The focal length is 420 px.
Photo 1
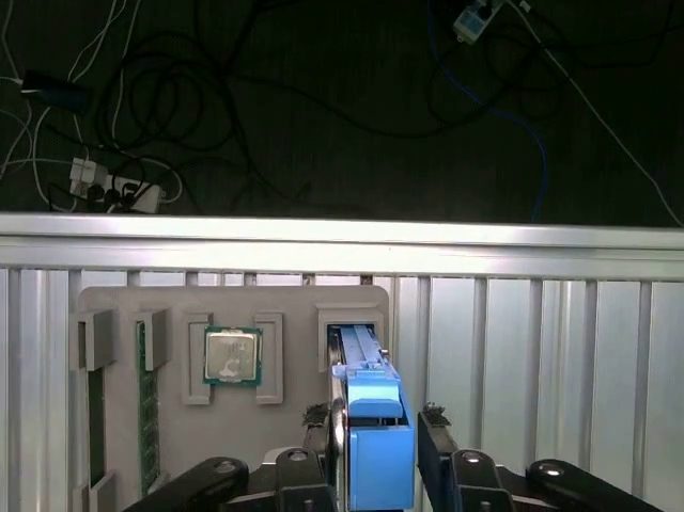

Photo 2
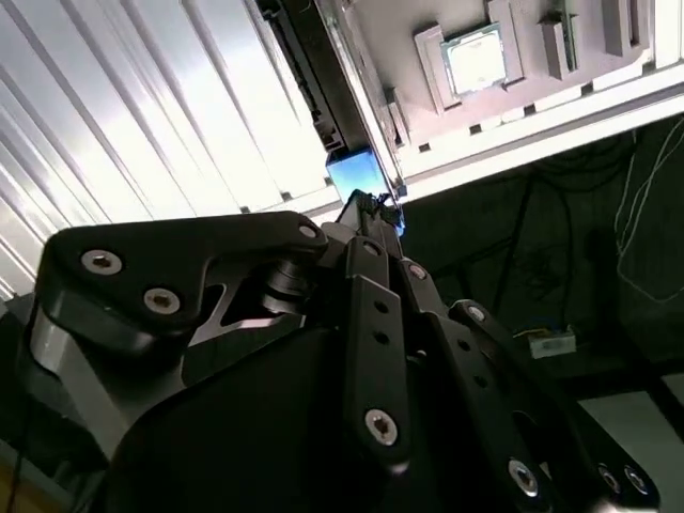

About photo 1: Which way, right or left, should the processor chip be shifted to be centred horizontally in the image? right
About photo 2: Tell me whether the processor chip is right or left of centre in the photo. right
